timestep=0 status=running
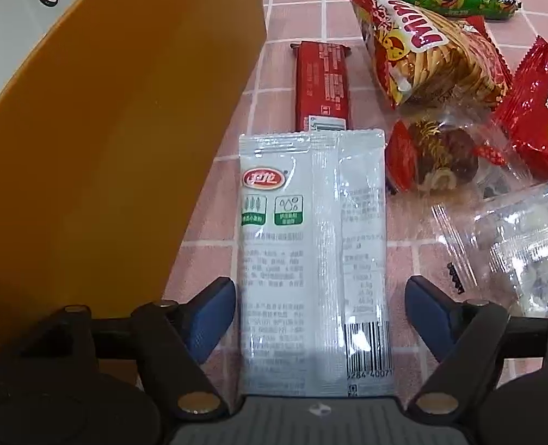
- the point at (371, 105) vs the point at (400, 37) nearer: point at (400, 37)
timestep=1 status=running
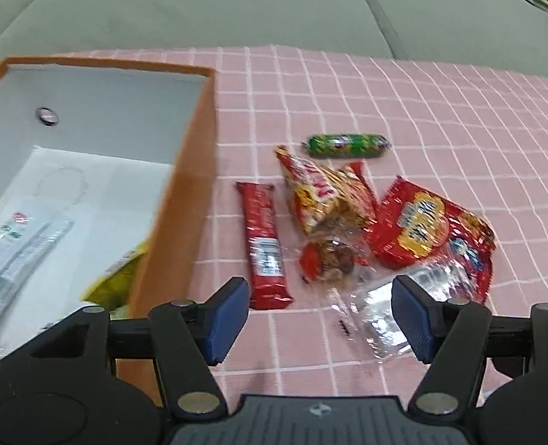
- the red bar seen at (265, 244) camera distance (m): 0.315
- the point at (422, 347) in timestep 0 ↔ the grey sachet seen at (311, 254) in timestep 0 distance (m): 0.057
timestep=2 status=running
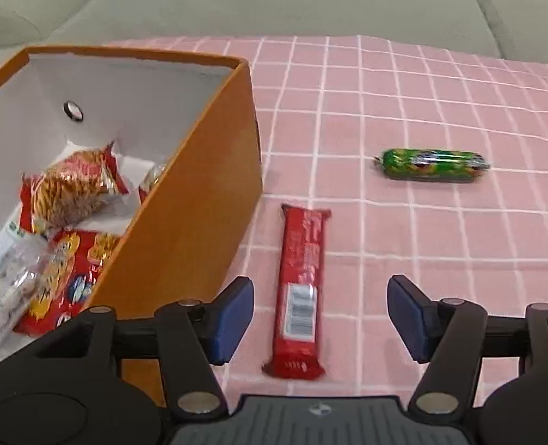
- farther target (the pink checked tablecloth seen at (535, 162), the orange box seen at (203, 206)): pink checked tablecloth
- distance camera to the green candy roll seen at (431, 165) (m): 0.289
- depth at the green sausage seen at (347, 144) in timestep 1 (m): 0.393
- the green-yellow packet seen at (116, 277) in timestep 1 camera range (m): 0.227
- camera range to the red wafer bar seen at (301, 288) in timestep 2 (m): 0.240
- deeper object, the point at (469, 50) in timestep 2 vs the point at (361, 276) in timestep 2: point at (469, 50) in timestep 2
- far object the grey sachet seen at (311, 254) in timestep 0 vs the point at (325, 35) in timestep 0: point at (325, 35) in timestep 0
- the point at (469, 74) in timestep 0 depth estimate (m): 0.160
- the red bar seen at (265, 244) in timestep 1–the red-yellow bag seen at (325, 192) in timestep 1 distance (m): 0.061
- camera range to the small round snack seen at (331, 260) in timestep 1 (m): 0.301
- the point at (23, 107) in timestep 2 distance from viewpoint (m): 0.286
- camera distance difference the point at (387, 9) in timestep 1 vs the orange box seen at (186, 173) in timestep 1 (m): 0.422
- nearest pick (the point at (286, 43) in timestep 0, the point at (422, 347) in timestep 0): point at (422, 347) in timestep 0
